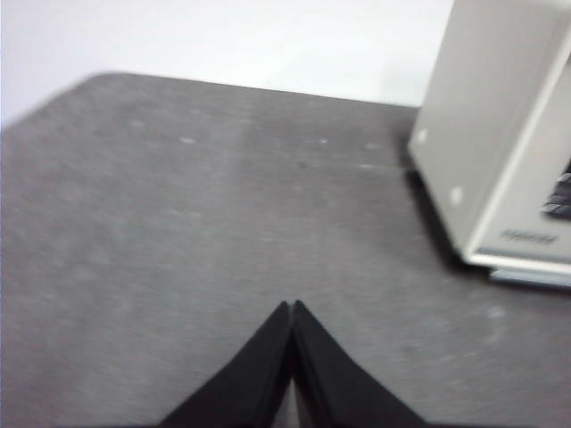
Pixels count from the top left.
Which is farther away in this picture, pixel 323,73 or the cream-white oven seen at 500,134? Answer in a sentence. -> Pixel 323,73 sits farther back.
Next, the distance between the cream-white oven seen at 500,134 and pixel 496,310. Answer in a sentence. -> I get 13.1 centimetres.
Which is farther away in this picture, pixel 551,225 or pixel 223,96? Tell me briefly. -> Farther: pixel 223,96
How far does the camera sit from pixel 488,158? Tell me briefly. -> Depth: 29.5 centimetres.
